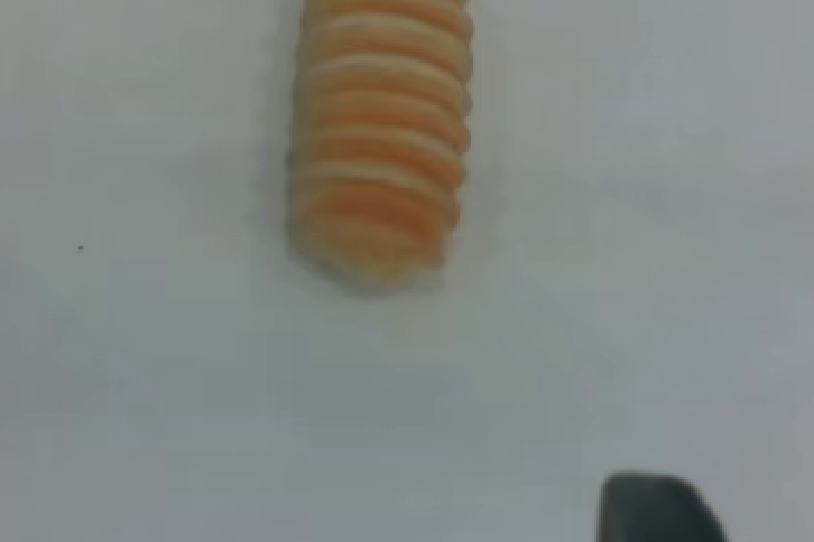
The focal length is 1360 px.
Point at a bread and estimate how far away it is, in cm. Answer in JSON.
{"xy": [386, 61], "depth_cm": 46.6}
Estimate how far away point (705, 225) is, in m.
0.489
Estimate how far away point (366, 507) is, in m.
0.429
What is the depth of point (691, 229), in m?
0.488
